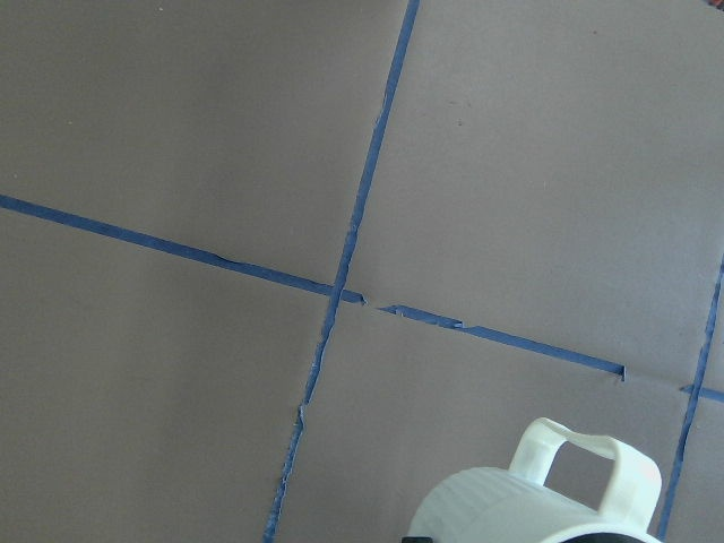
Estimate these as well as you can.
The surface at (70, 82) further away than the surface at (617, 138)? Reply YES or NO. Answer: NO
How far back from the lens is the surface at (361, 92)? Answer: 0.483 m
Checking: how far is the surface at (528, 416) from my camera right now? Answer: 0.513 m
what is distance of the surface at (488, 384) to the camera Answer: 0.505 m
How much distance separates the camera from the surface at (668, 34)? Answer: 0.543 m
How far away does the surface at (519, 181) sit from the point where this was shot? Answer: 0.512 m
